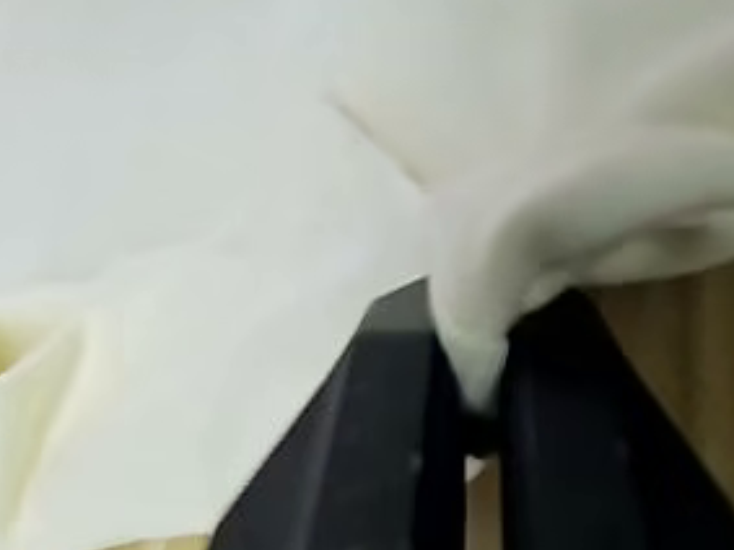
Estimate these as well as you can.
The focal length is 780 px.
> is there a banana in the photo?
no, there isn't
> Say the depth of the point at column 408, row 22. Report lengths in centimetres. A rough figure will do. Format: JSON
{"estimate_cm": 18}
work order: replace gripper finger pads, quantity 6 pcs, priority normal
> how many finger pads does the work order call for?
6 pcs
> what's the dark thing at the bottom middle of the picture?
black gripper jaws
> Please determine how far apart the point at column 408, row 22 and the surface at column 252, row 255 are. Report lengths in centimetres. A rough figure will do. Format: JSON
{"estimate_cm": 7}
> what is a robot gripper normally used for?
it's used for grabbing and holding things.
